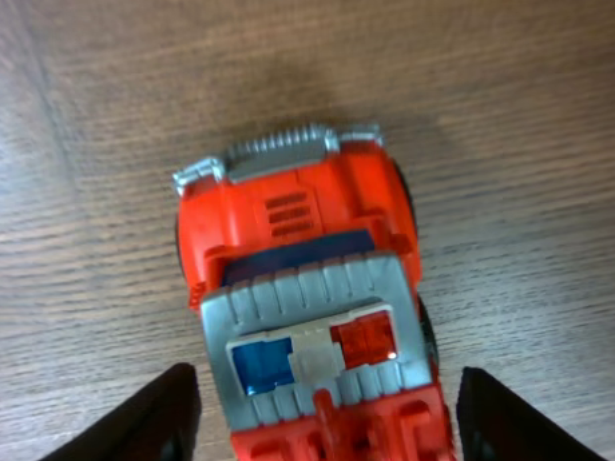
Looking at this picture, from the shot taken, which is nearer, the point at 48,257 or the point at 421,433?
the point at 421,433

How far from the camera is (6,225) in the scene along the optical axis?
0.140 meters

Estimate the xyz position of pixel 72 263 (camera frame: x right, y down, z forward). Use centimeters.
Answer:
(-7.6, 1.1, 14.5)

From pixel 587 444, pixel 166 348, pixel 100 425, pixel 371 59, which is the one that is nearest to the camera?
pixel 100 425

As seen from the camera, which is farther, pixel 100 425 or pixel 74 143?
pixel 74 143

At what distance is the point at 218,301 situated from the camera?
82 millimetres

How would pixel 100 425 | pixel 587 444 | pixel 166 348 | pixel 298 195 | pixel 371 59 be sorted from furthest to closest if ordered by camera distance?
1. pixel 587 444
2. pixel 166 348
3. pixel 371 59
4. pixel 298 195
5. pixel 100 425

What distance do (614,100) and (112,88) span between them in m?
0.161

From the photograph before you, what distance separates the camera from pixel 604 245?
0.156 meters

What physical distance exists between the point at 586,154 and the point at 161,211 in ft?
0.476

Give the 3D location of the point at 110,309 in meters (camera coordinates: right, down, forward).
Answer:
(-0.067, 0.027, 0.151)

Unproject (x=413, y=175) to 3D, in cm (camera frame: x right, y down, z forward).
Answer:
(3.6, -1.8, 14.3)

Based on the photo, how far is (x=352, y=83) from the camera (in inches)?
5.24

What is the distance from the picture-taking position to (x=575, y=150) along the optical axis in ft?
0.473

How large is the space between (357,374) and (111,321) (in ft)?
0.339

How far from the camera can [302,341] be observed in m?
0.081

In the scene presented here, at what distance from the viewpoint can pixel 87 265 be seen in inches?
5.72

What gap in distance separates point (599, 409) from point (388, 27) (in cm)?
17.9

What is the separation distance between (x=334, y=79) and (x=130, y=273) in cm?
9.2

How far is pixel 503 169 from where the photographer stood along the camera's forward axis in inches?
5.69

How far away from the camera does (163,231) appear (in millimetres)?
144
